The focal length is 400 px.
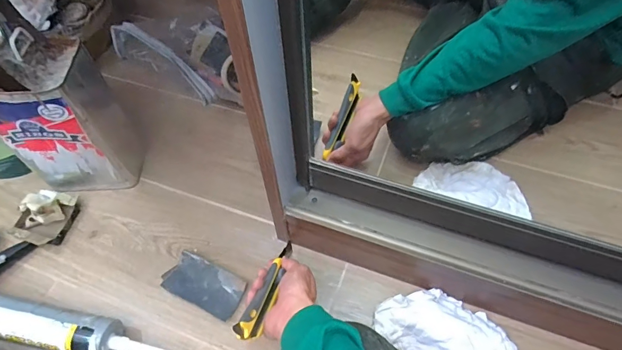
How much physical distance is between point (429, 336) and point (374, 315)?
2.96 inches

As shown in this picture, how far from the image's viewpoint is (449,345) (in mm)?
515

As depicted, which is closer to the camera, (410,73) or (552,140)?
(410,73)

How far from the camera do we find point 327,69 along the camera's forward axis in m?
0.87

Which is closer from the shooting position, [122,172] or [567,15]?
[567,15]

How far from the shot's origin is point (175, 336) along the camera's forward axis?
55.8 centimetres

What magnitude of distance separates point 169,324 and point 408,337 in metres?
0.33

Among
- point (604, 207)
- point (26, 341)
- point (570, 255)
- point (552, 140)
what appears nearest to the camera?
point (570, 255)

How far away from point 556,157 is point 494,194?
0.17 metres

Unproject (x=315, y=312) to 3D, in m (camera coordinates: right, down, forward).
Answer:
(0.005, 0.148, 0.431)

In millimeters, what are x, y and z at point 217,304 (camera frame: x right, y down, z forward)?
(-135, 188, 576)

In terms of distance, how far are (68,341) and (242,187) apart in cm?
32.7

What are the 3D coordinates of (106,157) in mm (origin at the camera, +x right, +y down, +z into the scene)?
(-322, -28, 629)

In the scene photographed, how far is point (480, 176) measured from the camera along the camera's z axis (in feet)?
2.23

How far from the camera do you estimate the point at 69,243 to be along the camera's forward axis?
64.2cm

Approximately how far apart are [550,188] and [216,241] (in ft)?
1.82

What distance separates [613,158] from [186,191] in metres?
0.76

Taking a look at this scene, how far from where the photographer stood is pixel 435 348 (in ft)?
1.71

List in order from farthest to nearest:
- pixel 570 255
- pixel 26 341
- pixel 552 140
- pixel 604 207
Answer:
pixel 552 140 → pixel 604 207 → pixel 26 341 → pixel 570 255

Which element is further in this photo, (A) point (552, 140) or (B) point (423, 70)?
(A) point (552, 140)

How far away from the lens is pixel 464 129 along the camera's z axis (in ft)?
2.04

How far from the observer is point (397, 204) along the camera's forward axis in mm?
541

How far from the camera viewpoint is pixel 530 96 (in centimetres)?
63.7
